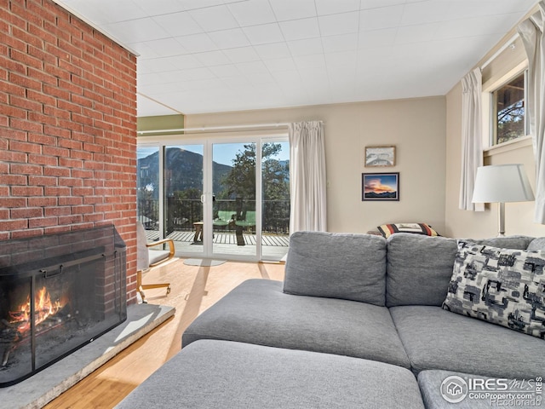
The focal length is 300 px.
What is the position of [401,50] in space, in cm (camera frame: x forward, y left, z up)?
(285, -123, 147)

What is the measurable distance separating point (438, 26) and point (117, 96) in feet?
9.12

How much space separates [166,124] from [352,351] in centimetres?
497

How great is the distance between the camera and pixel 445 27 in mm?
2469

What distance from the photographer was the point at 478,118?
300 cm

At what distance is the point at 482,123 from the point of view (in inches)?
117

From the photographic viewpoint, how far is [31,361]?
1.67 metres

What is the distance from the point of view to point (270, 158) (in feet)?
16.1

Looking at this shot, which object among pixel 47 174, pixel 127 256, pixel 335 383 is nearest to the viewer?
pixel 335 383

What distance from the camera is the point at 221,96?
13.7 feet

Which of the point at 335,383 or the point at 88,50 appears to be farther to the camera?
the point at 88,50

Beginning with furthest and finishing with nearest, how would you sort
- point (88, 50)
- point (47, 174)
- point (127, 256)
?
point (127, 256) > point (88, 50) > point (47, 174)

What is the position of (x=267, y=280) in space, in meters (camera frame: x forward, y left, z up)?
(2.19, 0.03, -0.56)

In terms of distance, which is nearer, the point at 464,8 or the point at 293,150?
the point at 464,8

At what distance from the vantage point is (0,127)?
1686 millimetres

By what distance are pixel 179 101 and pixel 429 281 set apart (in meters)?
4.04

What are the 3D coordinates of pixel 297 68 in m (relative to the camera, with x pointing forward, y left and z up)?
(3.26, -0.27, 1.48)

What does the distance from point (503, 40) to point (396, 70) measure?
95 centimetres

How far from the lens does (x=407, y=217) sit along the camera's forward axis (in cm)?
435

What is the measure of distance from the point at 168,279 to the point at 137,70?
2.52 metres

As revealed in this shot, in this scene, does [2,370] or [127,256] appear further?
[127,256]

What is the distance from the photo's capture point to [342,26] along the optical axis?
8.02ft

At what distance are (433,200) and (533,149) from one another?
2.18 meters
